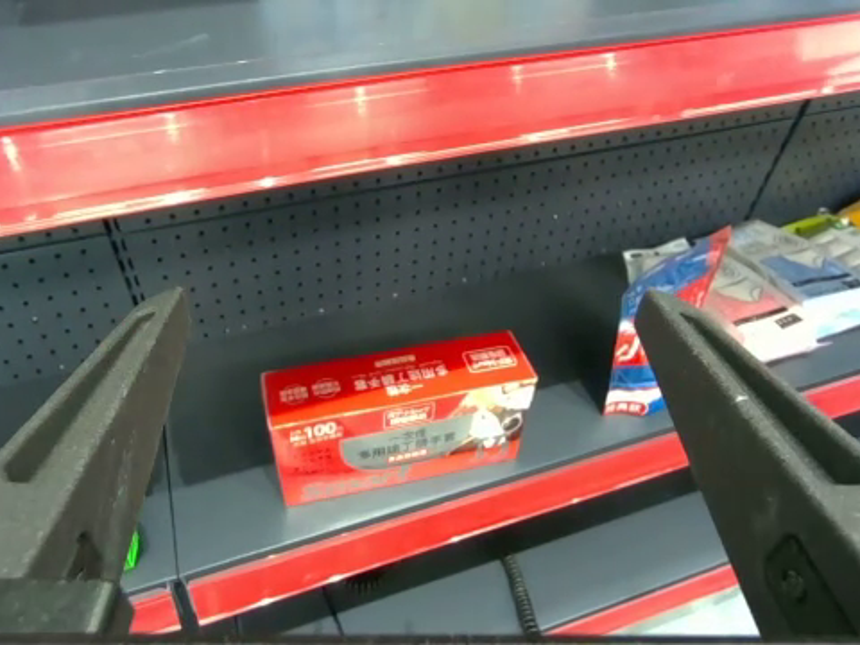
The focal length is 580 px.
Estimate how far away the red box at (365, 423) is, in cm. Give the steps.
True size ~ 23.5 cm
Opposite edges: (271, 440), (530, 394)
Size in the image = sqrt((530 - 271)**2 + (440 - 394)**2) = 263 px
Distance from the camera = focal length * true size / size in the image = 580 * 23.5 / 263 = 51.8 cm
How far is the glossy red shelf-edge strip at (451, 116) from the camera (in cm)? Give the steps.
True size ~ 4.0 cm
Opposite edges: (445, 66), (457, 155)
Size in the image = sqrt((457 - 445)**2 + (155 - 66)**2) = 90 px
Distance from the camera = focal length * true size / size in the image = 580 * 4.0 / 90 = 25.8 cm
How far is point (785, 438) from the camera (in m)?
0.089
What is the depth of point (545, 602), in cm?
87.9
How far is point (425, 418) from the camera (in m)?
0.519
